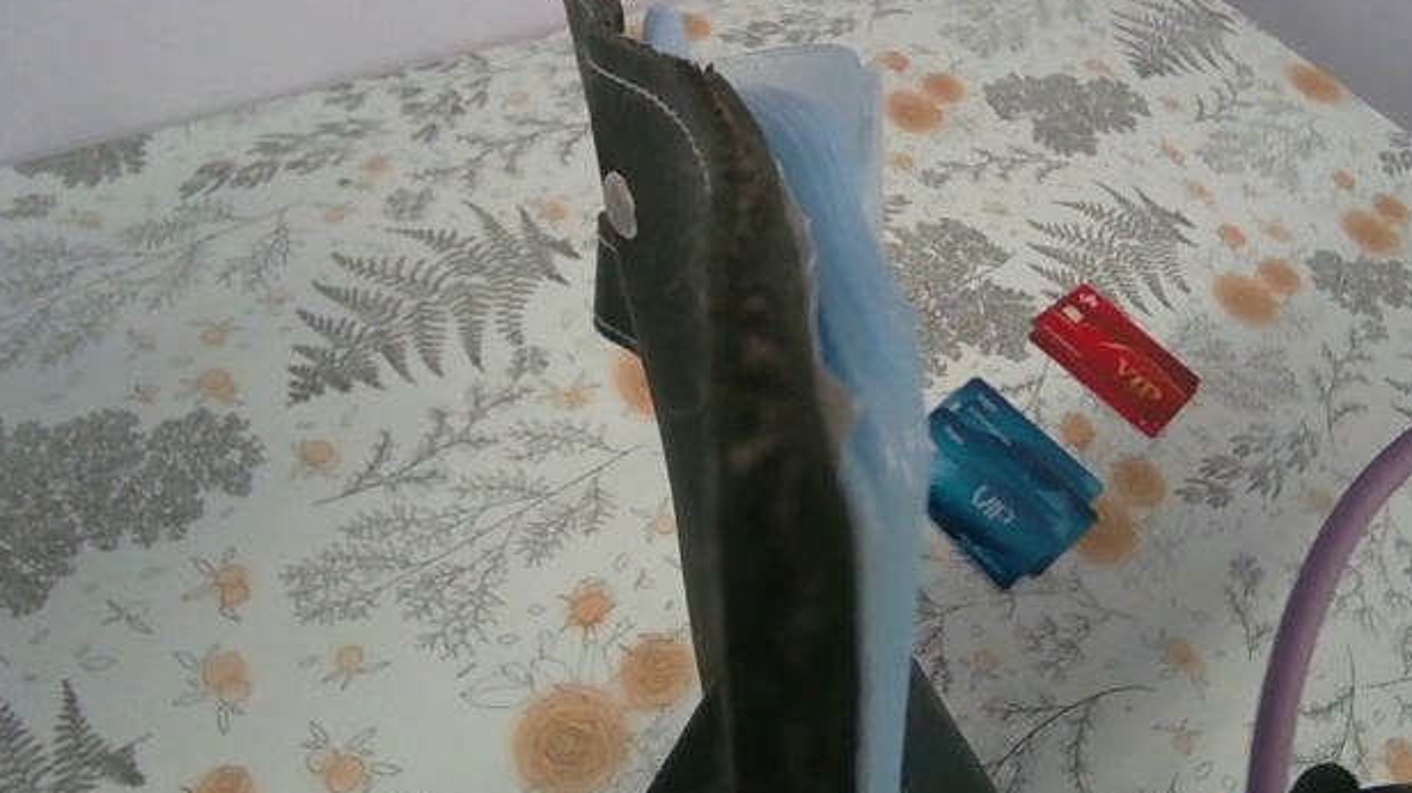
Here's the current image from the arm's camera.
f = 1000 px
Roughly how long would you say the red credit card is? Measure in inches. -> Roughly 3.4 inches at its longest.
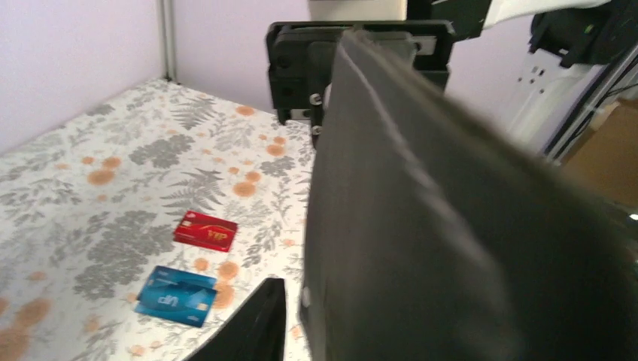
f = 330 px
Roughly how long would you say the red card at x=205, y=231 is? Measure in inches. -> Roughly 3.4 inches at its longest.
